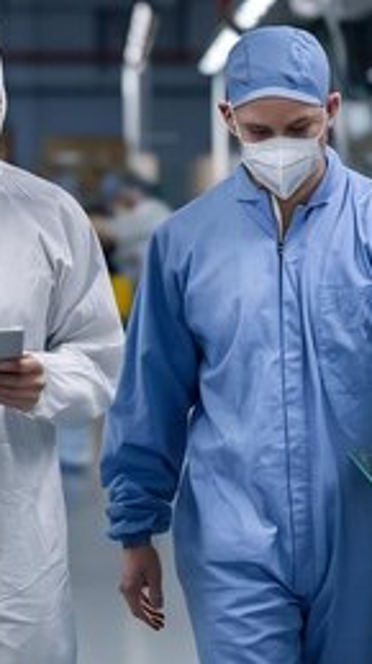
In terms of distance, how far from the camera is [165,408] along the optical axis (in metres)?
3.15

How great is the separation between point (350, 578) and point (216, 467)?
10.0 inches

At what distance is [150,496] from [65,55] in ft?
54.4

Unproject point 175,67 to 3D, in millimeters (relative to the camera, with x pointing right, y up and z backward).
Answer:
(-102, 2602, -19872)

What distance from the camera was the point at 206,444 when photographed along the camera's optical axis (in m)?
3.03

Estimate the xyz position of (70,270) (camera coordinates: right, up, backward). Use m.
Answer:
(-0.18, 0.10, -3.16)

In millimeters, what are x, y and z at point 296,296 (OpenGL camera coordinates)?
(163, 53, -2983)

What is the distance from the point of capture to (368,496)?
9.77 feet

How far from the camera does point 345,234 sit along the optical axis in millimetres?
3031

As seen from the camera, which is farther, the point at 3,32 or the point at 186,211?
the point at 3,32

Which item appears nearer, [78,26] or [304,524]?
[304,524]

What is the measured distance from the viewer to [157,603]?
127 inches

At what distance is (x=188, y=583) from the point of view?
306cm

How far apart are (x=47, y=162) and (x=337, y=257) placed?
15.0m

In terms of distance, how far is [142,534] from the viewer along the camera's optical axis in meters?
3.17

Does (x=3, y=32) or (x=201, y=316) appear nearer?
(x=201, y=316)

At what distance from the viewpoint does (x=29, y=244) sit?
3.08m

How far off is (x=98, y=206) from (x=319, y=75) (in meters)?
11.9

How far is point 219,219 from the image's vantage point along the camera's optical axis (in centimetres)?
309

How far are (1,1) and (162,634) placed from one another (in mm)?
14136

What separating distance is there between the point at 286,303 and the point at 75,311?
1.22 ft
